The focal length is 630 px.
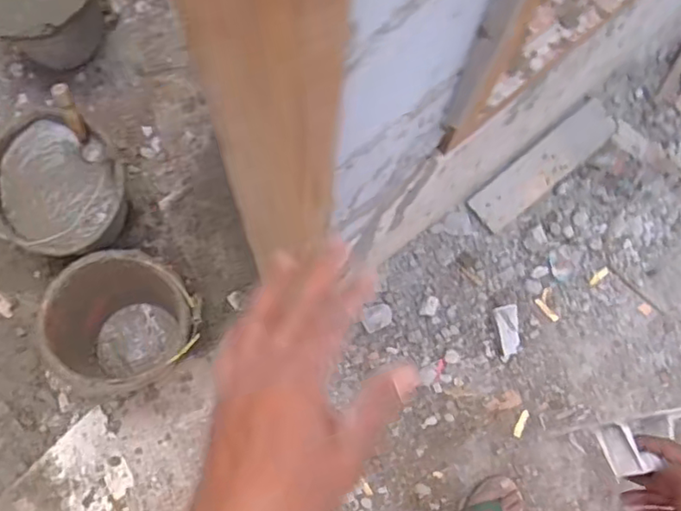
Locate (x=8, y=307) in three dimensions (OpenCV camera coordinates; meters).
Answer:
(-0.724, 0.115, 1.332)

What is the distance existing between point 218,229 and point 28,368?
502 mm

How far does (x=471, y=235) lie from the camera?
137.1cm

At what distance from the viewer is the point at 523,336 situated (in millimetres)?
1313

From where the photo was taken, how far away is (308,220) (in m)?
0.625

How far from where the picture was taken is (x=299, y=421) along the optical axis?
318 mm

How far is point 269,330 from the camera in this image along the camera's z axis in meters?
0.356

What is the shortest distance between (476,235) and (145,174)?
758mm

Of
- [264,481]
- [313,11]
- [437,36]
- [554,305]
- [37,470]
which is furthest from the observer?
[554,305]

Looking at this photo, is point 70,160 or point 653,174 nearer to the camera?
point 70,160

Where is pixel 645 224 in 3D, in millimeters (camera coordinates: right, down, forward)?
(649, -60, 1404)

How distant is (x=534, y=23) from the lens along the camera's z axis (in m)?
0.850

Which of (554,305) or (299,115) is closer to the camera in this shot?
(299,115)

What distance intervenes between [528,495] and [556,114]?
2.500ft

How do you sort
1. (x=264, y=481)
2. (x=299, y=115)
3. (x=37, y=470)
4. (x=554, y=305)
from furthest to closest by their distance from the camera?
(x=554, y=305) → (x=37, y=470) → (x=299, y=115) → (x=264, y=481)

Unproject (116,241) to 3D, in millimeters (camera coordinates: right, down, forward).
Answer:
(-493, -29, 1372)

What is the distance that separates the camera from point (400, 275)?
1341 millimetres

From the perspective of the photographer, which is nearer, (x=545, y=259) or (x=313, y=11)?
(x=313, y=11)

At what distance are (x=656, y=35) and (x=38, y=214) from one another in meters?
1.339

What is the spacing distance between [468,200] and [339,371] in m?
0.458

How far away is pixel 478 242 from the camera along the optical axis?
4.497ft

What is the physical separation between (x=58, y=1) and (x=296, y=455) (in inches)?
53.42

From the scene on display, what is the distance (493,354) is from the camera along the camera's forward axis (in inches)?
51.42
